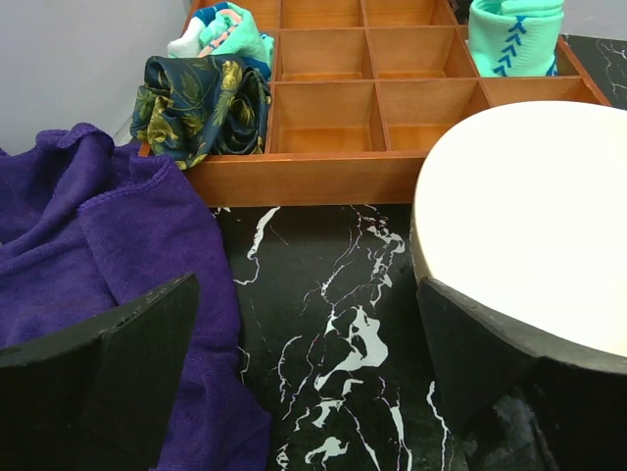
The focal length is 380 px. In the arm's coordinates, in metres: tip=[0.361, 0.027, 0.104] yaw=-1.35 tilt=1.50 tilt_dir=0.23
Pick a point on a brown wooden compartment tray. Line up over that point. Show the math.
Brown wooden compartment tray: at (375, 78)
Spot straight below the gripper: (314, 367)
Gap right in the image ≈ 0.050 m
Gap up in the image ≈ 0.229 m
Image right, in the arm's axes = (cos(yaw), sin(yaw)) = (cos(-1.35), sin(-1.35)) = (0.219, -0.976)
Image up, in the arm's axes = (-sin(yaw), cos(yaw)) = (0.976, 0.219)
Move = gap right · image right + gap up · image up = 0.050 · (0.219, -0.976) + 0.229 · (0.976, 0.219) = (0.234, 0.001) m
Target = tip + move = (0.361, 0.027) + (0.234, 0.001) = (0.595, 0.028) m
Length of the move = √(0.234² + 0.001²) = 0.234 m
Lined up to begin with (within 0.02 m)? 0.234 ≥ 0.02, so no
